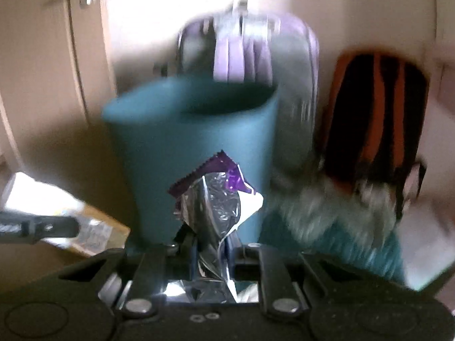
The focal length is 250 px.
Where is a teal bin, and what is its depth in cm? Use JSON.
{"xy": [167, 125], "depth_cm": 24.5}
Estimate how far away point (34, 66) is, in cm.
69.9
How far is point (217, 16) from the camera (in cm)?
42.6
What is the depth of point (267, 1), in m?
0.535
